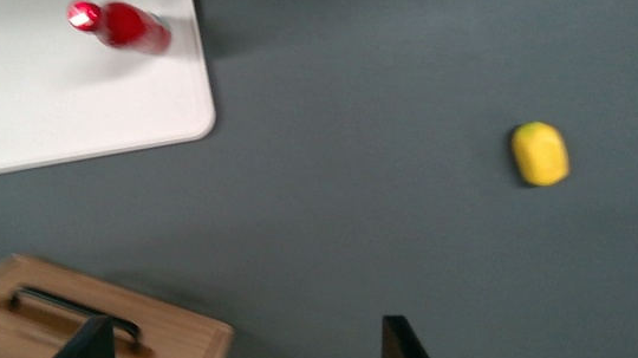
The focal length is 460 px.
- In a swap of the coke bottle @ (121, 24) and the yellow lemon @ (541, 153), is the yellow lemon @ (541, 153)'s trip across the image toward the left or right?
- Left.
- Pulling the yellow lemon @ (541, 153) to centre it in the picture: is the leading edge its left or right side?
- Left.
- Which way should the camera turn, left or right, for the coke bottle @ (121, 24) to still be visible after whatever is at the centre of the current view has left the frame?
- Left.
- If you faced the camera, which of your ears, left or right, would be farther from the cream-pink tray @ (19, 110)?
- Left.
